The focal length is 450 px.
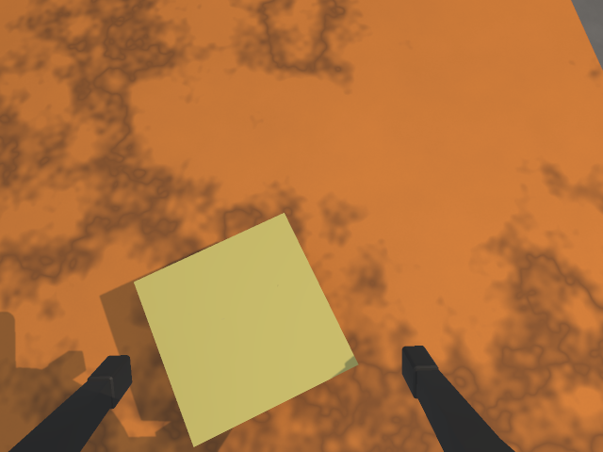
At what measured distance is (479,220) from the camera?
23.3cm

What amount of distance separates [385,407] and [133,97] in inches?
8.50

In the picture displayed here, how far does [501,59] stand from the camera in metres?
0.260

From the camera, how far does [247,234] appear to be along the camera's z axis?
0.564 feet

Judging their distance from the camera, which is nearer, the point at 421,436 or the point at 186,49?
the point at 421,436

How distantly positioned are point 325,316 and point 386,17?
7.76 inches

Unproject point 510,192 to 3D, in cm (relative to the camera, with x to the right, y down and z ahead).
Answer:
(10.9, -1.8, 23.7)

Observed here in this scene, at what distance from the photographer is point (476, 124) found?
0.817ft

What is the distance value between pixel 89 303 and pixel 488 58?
0.839ft

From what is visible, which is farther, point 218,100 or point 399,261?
point 218,100

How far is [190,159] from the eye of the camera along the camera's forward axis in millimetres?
250

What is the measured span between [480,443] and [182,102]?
22.9cm

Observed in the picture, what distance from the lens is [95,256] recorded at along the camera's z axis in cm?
23.6

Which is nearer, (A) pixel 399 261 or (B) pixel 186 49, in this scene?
(A) pixel 399 261

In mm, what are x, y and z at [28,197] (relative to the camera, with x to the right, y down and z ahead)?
(-149, -16, 247)

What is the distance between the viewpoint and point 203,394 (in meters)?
0.156

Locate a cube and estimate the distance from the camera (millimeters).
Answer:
(242, 328), 162 millimeters

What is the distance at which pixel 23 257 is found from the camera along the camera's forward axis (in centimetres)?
23.8
